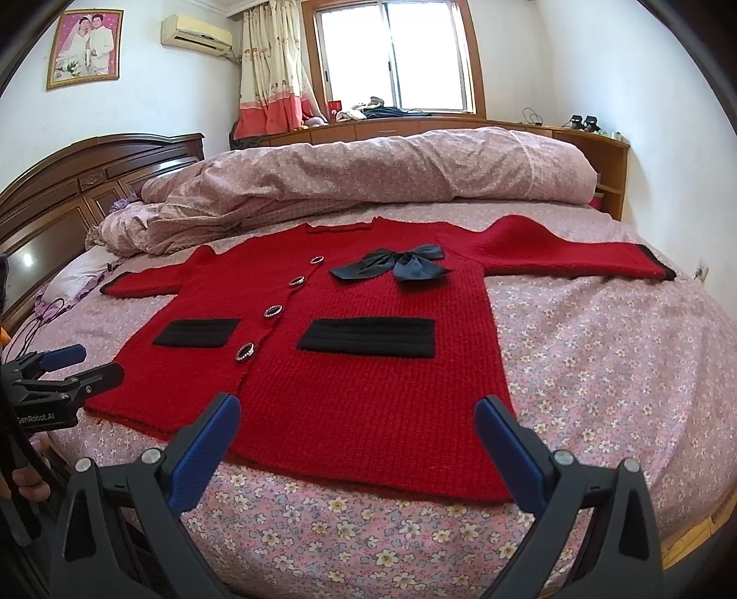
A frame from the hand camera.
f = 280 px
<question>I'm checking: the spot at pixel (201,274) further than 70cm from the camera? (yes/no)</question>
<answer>No</answer>
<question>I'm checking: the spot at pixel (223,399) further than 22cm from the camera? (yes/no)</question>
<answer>No</answer>
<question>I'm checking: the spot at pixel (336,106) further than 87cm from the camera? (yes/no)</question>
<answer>Yes</answer>
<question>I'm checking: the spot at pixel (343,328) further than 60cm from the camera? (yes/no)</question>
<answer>No</answer>
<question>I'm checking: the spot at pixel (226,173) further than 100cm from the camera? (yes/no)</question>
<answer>No</answer>
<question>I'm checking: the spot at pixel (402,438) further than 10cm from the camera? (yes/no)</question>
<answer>Yes</answer>
